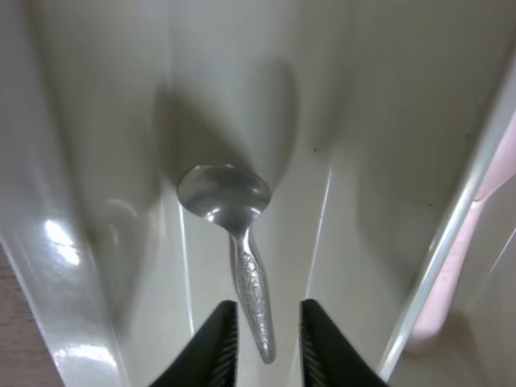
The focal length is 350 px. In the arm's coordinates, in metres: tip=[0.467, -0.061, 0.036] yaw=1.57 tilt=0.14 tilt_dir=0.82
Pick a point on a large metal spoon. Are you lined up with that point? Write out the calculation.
Large metal spoon: at (224, 194)
Spot straight below the gripper: (259, 230)
Error right in the image ≈ -0.012 m
Error up in the image ≈ 0.018 m
Image right, in the arm's axes = (cos(yaw), sin(yaw)) = (cos(1.57), sin(1.57)) = (0.001, 1.000)
Image up, in the arm's axes = (-sin(yaw), cos(yaw)) = (-1.000, 0.001)
Move = error right * image right + error up * image up = -0.012 * (0.001, 1.000) + 0.018 * (-1.000, 0.001) = (-0.018, -0.012) m
Goal = tip + move = (0.467, -0.061) + (-0.018, -0.012) = (0.449, -0.073) m
Distance to move = sqrt((-0.018)^2 + (-0.012)^2) = 0.022 m
Lined up (within 0.02 m)? 0.022 >= 0.02, so no
